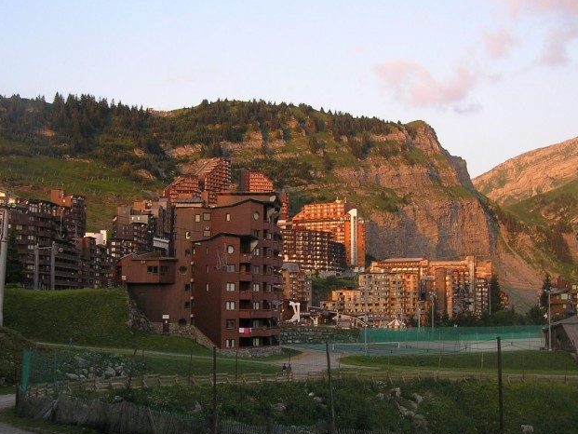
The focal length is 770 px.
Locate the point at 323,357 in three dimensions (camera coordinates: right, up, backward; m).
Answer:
(3.16, -12.84, -70.35)

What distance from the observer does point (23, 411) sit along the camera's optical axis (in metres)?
30.2

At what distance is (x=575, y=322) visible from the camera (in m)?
68.8

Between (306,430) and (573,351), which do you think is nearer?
(306,430)

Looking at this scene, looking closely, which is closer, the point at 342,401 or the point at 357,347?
the point at 342,401

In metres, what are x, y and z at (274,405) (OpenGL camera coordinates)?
(-0.73, -9.23, -37.63)

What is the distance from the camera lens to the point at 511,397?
42.6 meters

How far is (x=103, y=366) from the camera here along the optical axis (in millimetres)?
43454

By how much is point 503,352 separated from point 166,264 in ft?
108

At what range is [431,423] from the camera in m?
38.6

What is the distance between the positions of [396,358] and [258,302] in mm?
15631

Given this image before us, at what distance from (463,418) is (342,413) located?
22.1 feet

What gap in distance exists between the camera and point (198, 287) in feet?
245

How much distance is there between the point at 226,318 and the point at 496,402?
113 ft

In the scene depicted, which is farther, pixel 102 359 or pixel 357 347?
pixel 357 347

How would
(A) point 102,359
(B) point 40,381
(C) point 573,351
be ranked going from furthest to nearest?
(C) point 573,351, (A) point 102,359, (B) point 40,381

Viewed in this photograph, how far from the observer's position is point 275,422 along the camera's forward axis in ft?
115

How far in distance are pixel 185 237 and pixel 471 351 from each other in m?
29.6

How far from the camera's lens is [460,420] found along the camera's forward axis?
39.1 meters

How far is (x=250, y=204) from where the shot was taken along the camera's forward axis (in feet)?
253

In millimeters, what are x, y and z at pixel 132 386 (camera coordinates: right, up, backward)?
(-7325, -7963, -36148)

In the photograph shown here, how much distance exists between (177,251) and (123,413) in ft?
158

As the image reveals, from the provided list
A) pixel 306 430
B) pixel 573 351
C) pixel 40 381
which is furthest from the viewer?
pixel 573 351
